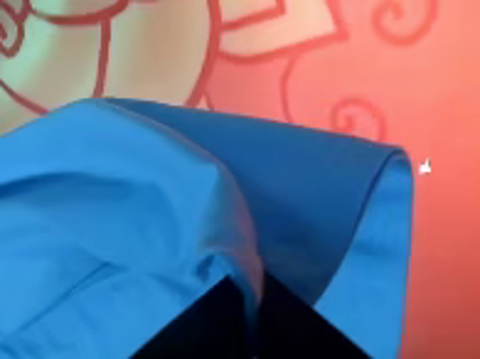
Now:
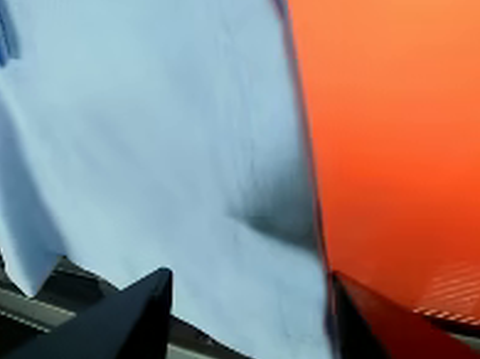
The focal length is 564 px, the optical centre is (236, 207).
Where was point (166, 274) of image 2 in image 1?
on the gripper
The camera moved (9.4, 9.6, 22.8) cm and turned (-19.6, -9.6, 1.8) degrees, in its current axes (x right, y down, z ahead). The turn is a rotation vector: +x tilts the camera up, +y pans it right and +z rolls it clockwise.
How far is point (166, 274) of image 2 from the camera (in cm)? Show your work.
In image 1: it moves with the camera, so can't triangulate
Estimated depth ≈ 18.8 cm
